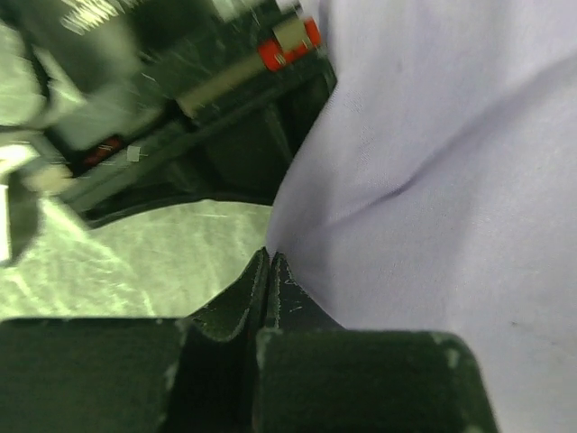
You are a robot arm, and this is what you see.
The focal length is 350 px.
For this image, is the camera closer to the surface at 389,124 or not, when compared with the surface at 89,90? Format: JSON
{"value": false}

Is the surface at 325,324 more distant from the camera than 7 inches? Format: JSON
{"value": false}

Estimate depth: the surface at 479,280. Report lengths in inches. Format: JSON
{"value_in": 6.6}

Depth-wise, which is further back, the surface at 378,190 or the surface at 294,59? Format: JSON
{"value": "surface at 378,190"}

